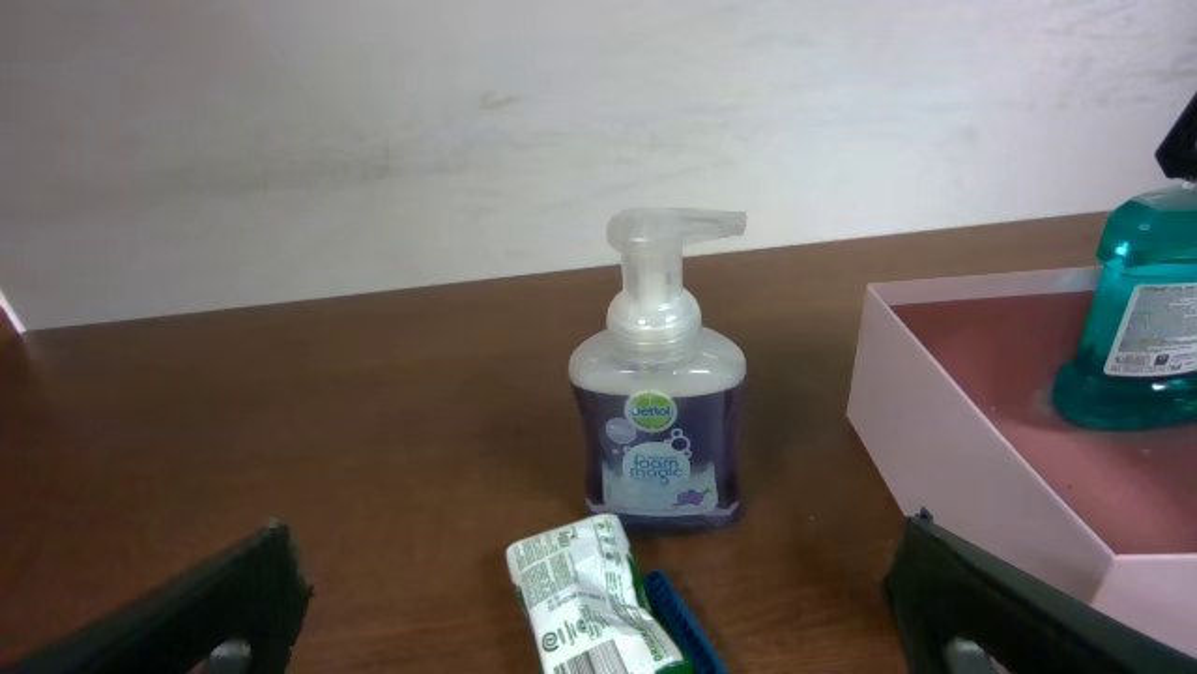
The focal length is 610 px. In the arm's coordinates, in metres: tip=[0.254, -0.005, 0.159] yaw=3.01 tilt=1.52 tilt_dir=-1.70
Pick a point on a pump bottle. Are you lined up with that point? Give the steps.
Pump bottle: at (659, 366)
Spot straight below the gripper: below the image
Gap right in the image: about 0.020 m
Gap up in the image: about 0.158 m
Image right, in the arm's axes = (cos(yaw), sin(yaw)) = (cos(3.01), sin(3.01)) = (-0.991, 0.131)
Image up, in the arm's axes = (-sin(yaw), cos(yaw)) = (-0.131, -0.991)
Move = gap right * image right + gap up * image up = 0.020 * (-0.991, 0.131) + 0.158 * (-0.131, -0.991) = (-0.041, -0.154) m
New position = tip + move = (0.254, -0.005) + (-0.041, -0.154) = (0.213, -0.159) m
Distance to move = sqrt((-0.041)^2 + (-0.154)^2) = 0.159 m
Lined up (within 0.02 m)? 0.159 >= 0.02, so no
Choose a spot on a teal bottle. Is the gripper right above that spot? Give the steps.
Teal bottle: at (1128, 380)
Spot straight below the gripper: below the image
Gap right in the image: about 0.271 m
Gap up in the image: about 0.201 m
Image right, in the arm's axes = (cos(yaw), sin(yaw)) = (cos(3.01), sin(3.01)) = (-0.991, 0.131)
Image up, in the arm's axes = (-sin(yaw), cos(yaw)) = (-0.131, -0.991)
Move = gap right * image right + gap up * image up = 0.271 * (-0.991, 0.131) + 0.201 * (-0.131, -0.991) = (-0.295, -0.164) m
New position = tip + move = (0.254, -0.005) + (-0.295, -0.164) = (-0.041, -0.169) m
Distance to move = sqrt((-0.295)^2 + (-0.164)^2) = 0.338 m
Lined up (within 0.02 m)? 0.338 >= 0.02, so no
